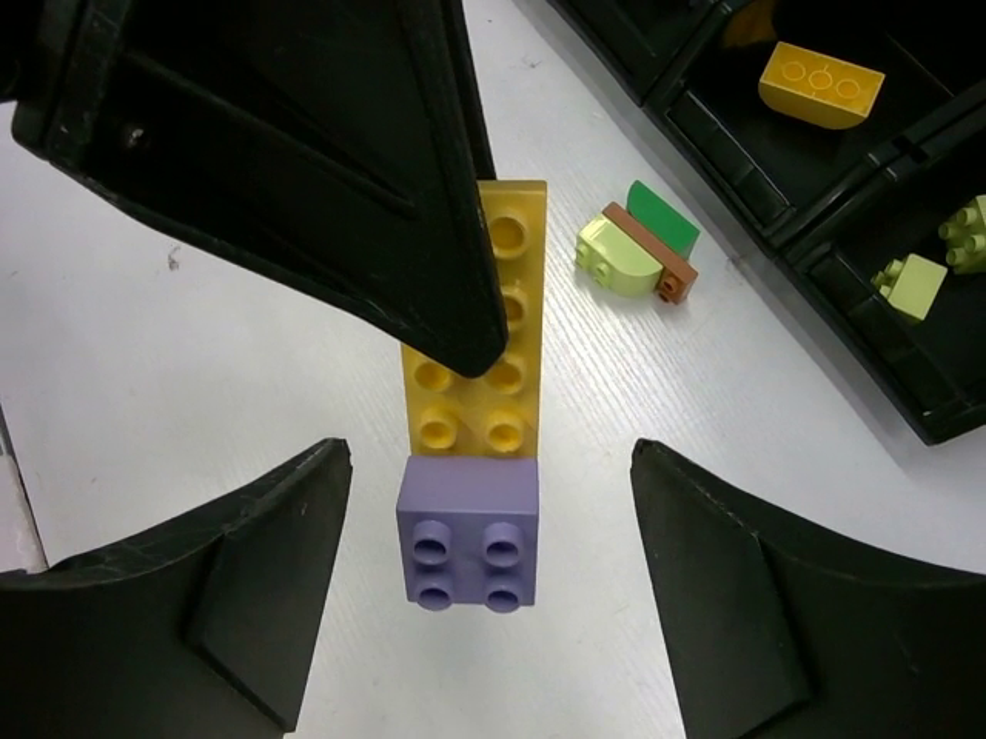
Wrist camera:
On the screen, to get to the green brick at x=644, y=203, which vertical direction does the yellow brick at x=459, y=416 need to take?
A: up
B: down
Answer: A
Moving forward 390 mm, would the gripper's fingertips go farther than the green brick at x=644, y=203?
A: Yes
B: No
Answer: A
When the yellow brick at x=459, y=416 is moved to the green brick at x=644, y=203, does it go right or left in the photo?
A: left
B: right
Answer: B
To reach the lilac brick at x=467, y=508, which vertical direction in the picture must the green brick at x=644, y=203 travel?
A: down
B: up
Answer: A
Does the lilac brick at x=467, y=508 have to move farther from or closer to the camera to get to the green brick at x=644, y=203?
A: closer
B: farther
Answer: B
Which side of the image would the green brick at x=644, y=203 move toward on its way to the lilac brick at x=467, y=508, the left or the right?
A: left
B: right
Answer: A
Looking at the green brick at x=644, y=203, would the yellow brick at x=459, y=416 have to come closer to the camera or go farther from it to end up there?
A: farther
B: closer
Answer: A
